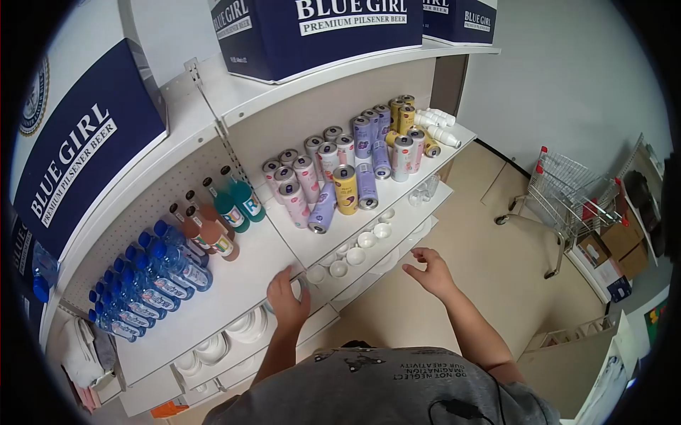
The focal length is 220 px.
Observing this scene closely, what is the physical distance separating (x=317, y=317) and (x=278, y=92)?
1133 mm

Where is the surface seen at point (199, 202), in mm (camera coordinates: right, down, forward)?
(-383, -14, 481)

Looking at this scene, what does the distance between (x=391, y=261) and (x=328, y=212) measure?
2.667ft

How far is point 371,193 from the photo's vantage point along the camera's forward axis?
59.3cm

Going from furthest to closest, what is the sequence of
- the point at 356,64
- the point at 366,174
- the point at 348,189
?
the point at 366,174, the point at 348,189, the point at 356,64

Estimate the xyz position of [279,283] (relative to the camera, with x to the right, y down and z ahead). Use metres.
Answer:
(-0.137, 0.157, 0.421)

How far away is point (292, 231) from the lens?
0.595 meters

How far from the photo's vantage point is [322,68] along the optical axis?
0.756ft

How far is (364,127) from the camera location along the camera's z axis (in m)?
0.658

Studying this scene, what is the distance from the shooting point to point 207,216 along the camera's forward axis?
19.90 inches

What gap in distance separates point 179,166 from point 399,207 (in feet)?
3.201

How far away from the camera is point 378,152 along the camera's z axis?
2.313ft

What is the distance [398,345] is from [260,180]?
1.239 meters

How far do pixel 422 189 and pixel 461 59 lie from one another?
1.585 meters

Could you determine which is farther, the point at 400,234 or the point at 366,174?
the point at 400,234

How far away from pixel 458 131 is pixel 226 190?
949 mm

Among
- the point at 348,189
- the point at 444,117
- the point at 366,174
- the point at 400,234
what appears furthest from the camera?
the point at 400,234

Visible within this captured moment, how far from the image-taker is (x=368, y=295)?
1194 mm

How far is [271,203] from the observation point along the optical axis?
2.185ft

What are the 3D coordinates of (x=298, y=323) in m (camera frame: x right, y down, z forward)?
(-0.097, 0.237, 0.399)

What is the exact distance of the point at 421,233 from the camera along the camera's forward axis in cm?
136.6

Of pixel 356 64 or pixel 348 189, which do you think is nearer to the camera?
pixel 356 64
